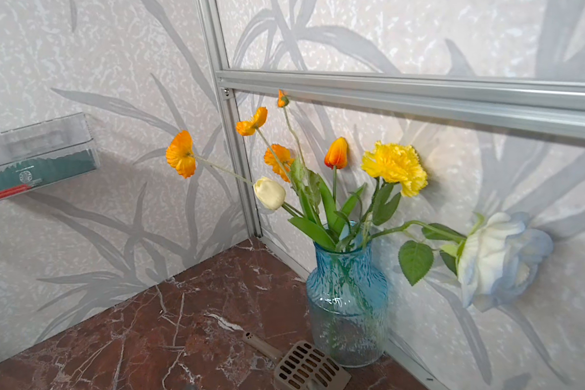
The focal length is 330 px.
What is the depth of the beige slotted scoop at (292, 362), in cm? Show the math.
Physical size ≈ 8.4 cm
Opposite edges: (275, 386), (307, 342)
Apparent size = √((307 − 275)² + (386 − 342)²) = 54 px
Distance from the camera = focal length × physical size / apparent size = 330 × 8.4 / 54 = 51.3 cm
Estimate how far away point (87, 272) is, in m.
0.765
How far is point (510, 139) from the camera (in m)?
0.306
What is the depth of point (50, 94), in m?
0.626
